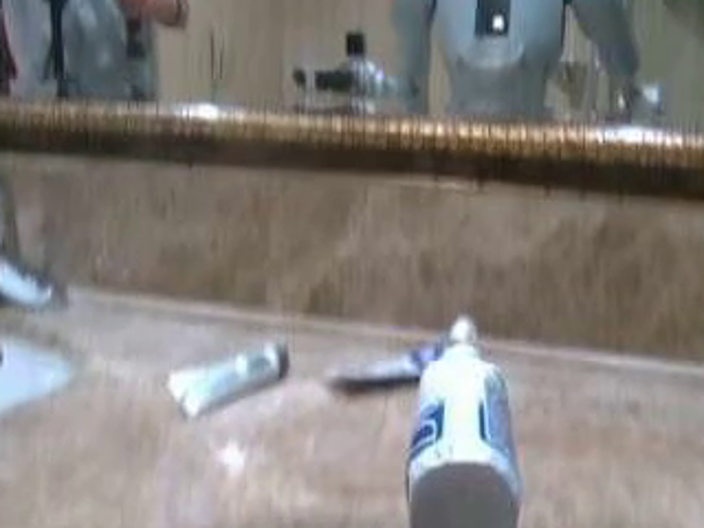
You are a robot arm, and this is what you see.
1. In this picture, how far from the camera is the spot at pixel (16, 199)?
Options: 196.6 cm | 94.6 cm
94.6 cm
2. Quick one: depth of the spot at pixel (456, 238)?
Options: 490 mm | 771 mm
771 mm
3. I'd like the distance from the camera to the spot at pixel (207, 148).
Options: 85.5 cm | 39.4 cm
85.5 cm
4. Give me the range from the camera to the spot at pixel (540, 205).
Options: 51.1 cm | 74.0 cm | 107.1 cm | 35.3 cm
74.0 cm
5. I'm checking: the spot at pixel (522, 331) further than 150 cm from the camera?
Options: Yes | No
No
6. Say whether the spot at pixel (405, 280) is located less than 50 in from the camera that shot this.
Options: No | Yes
Yes
